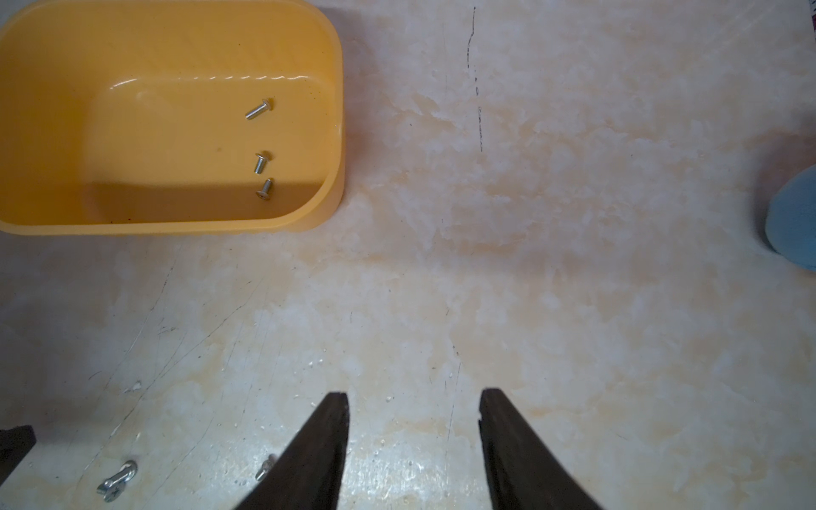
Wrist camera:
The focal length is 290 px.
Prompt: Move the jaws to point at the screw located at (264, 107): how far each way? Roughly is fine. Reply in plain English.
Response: I'd say 14 centimeters to the left and 8 centimeters up.

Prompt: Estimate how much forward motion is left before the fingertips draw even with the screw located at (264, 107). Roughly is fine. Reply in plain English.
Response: About 23 centimeters, forward only.

